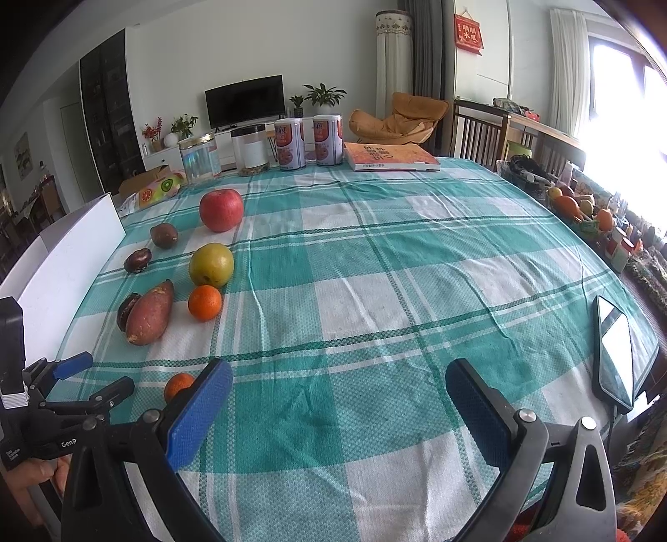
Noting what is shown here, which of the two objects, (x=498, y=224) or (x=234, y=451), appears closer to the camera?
(x=234, y=451)

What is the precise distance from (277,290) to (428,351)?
155mm

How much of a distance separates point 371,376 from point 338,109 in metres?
2.988

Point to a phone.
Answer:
[615,355]

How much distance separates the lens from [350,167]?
53.5 cm

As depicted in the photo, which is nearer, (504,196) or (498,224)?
(498,224)

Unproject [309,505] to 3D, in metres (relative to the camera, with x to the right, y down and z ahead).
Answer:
(-0.017, 0.135, 0.115)

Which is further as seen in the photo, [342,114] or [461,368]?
[342,114]

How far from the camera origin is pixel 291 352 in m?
0.199

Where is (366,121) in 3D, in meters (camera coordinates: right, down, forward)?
(0.232, -1.324, 1.748)

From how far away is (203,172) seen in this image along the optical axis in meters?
0.499

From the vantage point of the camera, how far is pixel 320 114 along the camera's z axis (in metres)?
2.317

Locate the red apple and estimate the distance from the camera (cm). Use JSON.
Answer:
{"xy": [221, 209], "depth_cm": 32.2}

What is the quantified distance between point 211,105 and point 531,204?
301.6 centimetres

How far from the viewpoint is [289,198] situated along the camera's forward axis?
41.9 cm

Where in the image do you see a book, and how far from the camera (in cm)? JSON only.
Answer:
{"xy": [390, 157], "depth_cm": 51.9}

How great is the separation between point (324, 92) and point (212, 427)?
2.979 meters

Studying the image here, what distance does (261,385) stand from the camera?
178 mm

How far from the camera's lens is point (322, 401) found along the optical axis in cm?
17.0

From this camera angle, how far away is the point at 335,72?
6.803ft
